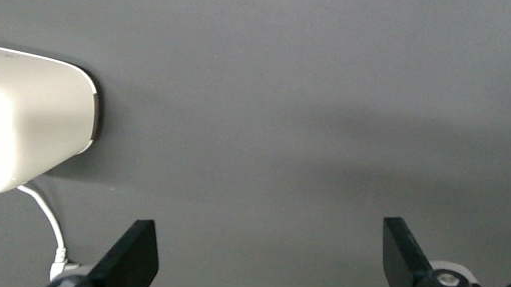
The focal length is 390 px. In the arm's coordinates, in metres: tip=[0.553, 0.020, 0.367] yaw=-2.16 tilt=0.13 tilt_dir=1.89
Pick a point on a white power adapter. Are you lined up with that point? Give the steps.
White power adapter: at (35, 103)
Spot straight below the gripper: (310, 91)
Gap right in the picture ≈ -0.298 m
Gap up in the picture ≈ 0.009 m (measured in the arm's xy plane; from this camera angle, the point appears below the landing spot)
Picture right, in the arm's axes = (cos(yaw), sin(yaw)) = (cos(-2.16), sin(-2.16)) = (-0.556, -0.831)
Picture up, in the arm's axes = (-sin(yaw), cos(yaw)) = (0.831, -0.556)
Move = gap right × picture right + gap up × picture up = -0.298 × (-0.556, -0.831) + 0.009 × (0.831, -0.556) = (0.173, 0.243) m
New position = tip + move = (0.553, 0.020) + (0.173, 0.243) = (0.726, 0.263) m
Distance to move = √(0.173² + 0.243²) = 0.298 m
Lined up (within 0.02 m)? 0.298 ≥ 0.02, so no
